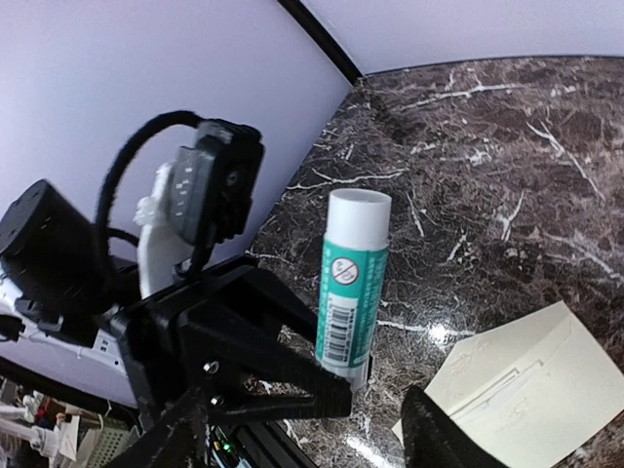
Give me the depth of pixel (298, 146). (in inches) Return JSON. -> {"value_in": 29.9}
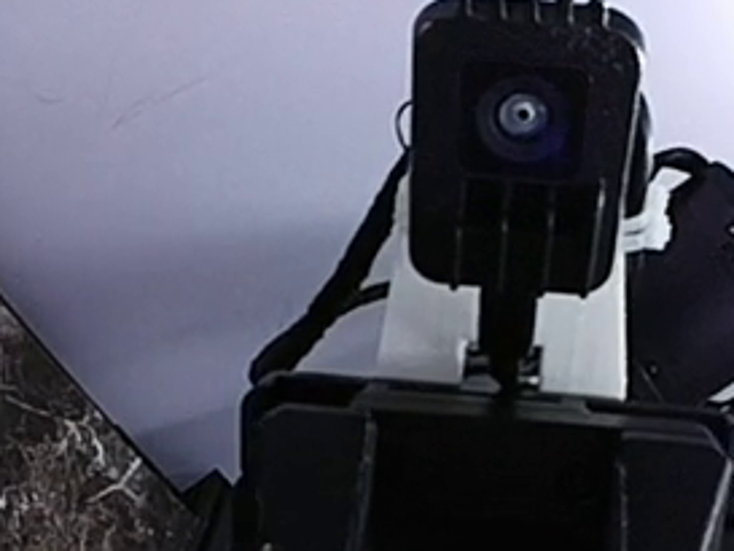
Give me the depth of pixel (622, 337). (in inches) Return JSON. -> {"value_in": 9.3}
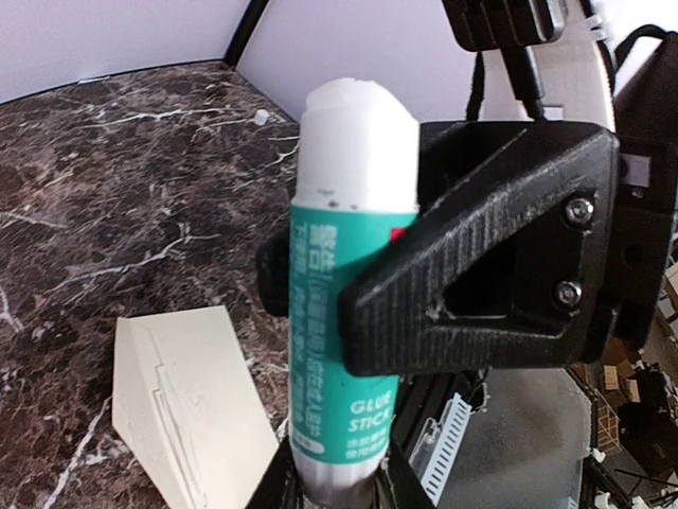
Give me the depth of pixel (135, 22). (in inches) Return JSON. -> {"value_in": 19.6}
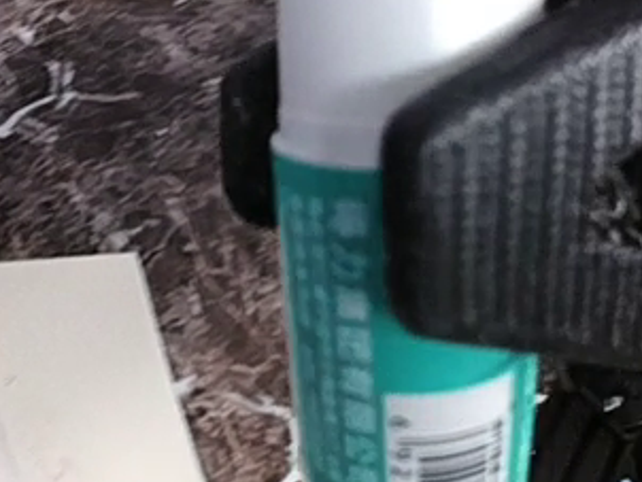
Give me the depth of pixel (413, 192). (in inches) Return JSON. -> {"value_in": 1.9}
